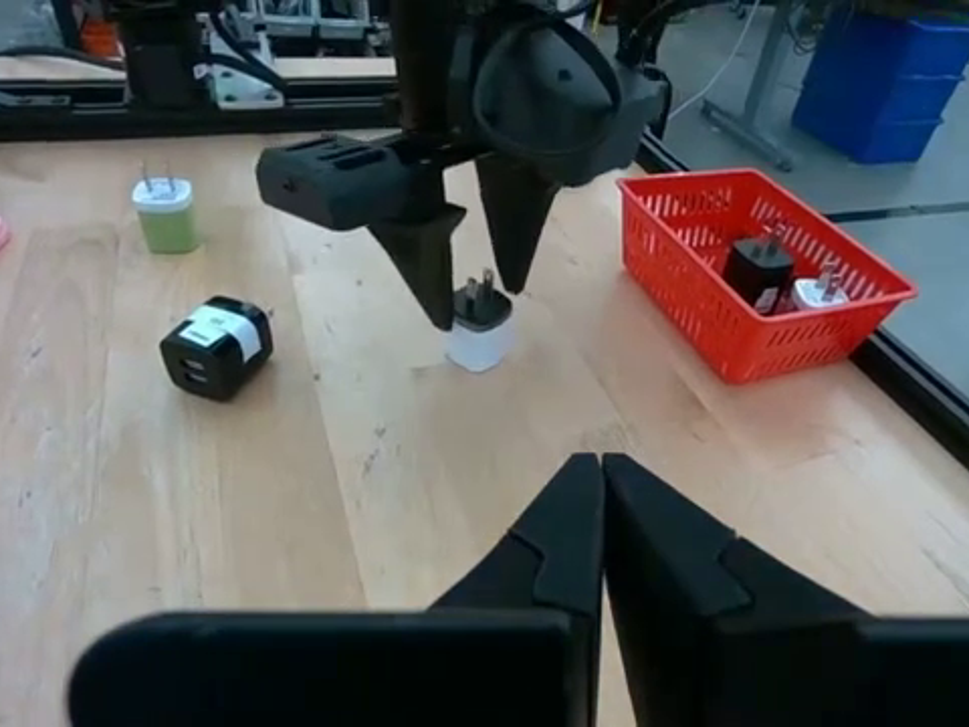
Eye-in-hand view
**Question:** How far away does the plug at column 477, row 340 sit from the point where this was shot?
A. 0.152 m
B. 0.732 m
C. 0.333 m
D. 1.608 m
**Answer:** C.

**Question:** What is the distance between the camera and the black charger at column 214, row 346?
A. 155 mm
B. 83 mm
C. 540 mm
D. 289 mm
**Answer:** D.

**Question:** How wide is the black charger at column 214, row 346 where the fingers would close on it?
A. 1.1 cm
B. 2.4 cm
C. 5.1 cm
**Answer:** C.

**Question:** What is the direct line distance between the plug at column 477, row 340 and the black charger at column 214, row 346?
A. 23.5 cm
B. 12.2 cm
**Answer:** B.

